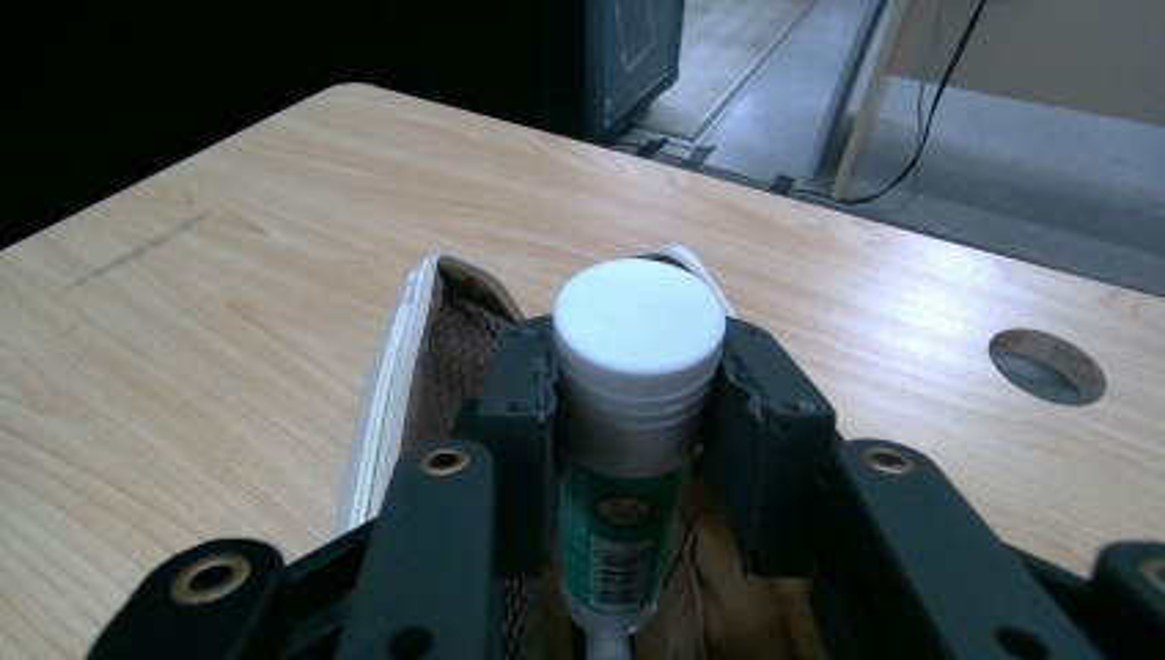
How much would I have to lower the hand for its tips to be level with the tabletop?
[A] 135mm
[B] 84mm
A
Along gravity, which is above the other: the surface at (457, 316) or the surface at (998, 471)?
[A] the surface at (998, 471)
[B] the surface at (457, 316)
B
